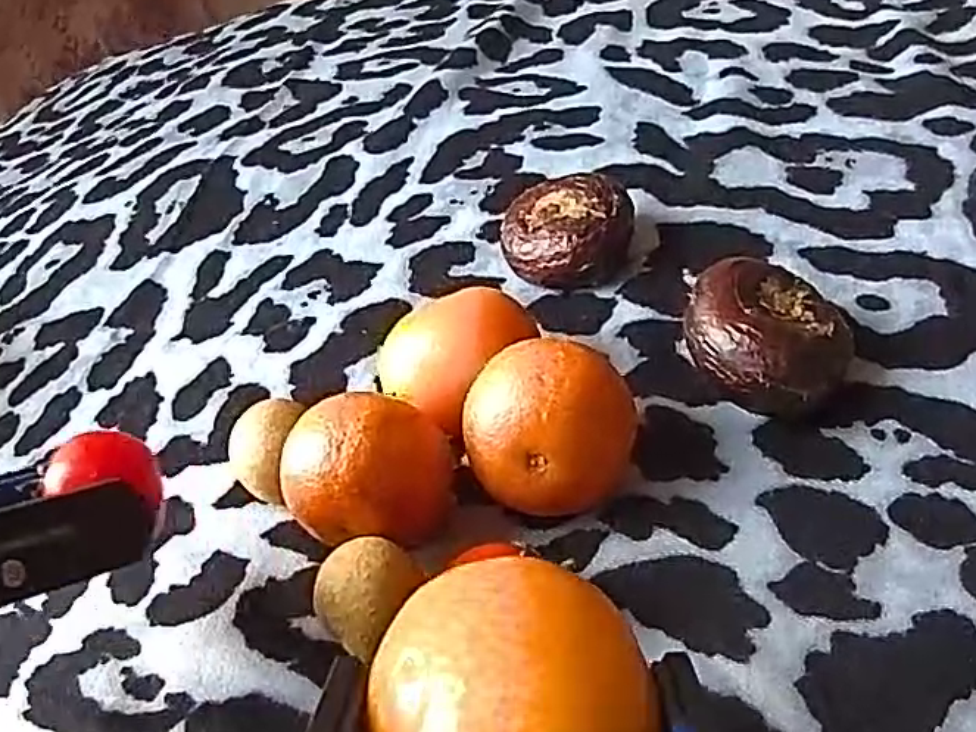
In the camera's view, should the gripper head right or left to get from the small tan fruit at x=368, y=578 to the dark wrinkled fruit at x=760, y=332?
Answer:
Right
Dragging both straight at the camera, does the orange at x=507, y=697 reach it after the small tan fruit at x=368, y=578?
Answer:
No
If a caption for this image read 'the dark wrinkled fruit at x=760, y=332 is on the right, the orange at x=507, y=697 is on the left', would the caption contain an error?
Answer:
No
Which of the orange at x=507, y=697 or the dark wrinkled fruit at x=760, y=332 would a ball rolled straight from the camera at constant speed take longer to hit, if aimed at each in turn?
Answer:
The dark wrinkled fruit
Viewing this photo on a small screen that starts at the top and scrolls down, which of the dark wrinkled fruit at x=760, y=332 or the small tan fruit at x=368, y=578 comes into view first?
Answer:
The dark wrinkled fruit
Tearing strips off a print of this image starting at its bottom, which of the dark wrinkled fruit at x=760, y=332 or the orange at x=507, y=697 is torn away first?
Answer:
The orange
